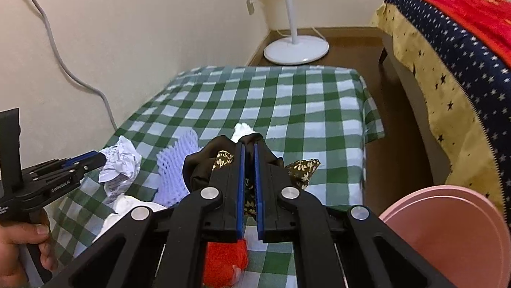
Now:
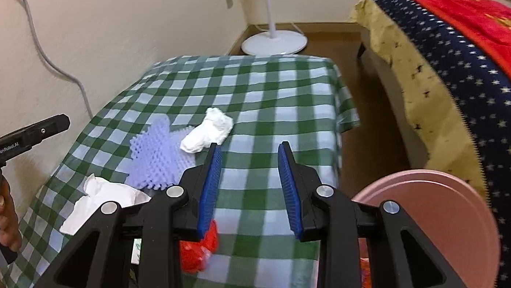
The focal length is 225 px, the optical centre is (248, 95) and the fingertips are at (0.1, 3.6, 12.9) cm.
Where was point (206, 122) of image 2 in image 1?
[235, 138]
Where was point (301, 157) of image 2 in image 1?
[329, 175]
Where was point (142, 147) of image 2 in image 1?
[170, 162]
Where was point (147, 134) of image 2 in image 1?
[174, 148]
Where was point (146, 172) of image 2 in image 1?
[176, 189]
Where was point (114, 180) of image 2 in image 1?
[142, 196]
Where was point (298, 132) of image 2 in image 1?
[326, 148]
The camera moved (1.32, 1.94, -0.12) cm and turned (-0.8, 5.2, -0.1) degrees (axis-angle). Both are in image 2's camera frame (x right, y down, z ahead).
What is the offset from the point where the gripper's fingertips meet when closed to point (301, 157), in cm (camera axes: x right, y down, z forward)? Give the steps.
In image 1: (329, 175)
Lens distortion: too large to triangulate
Depth by eye: about 26.5 cm
Right of the camera: about 6.6 cm
Down from the camera: about 7.7 cm
From the fingertips = (right, down, depth) - fingertips = (6.6, 7.7, 26.5) - (0.1, 3.6, 12.9) = (6.5, 4.1, 13.6) cm
Is that point where the fingertips would close? no
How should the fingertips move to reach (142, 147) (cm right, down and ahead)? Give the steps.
In image 1: (170, 162)
Lens distortion: significant, but it mostly cancels in the depth
With the camera's turn undone = (170, 162) rotated by (0.8, -5.2, 0.1) degrees = (147, 161)
Disparity in y = 161 - 147 = 14 px
Pixels from centre = 161 - 95 = 66 px
Depth = (focal length * move down - pixels from centre * move ahead) / disparity = (225 * 1.94 - 66 * (-0.12)) / 14 = (436.5 - (-7.92)) / 14 = 444.42 / 14 = 31.7 cm
Right of the camera: about -16.6 cm
Down from the camera: about 8.0 cm
From the fingertips = (right, down, depth) - fingertips = (-16.6, 8.0, 31.7) - (0.1, 3.6, 12.9) = (-16.7, 4.4, 18.8) cm
Is that point where the fingertips would close? no
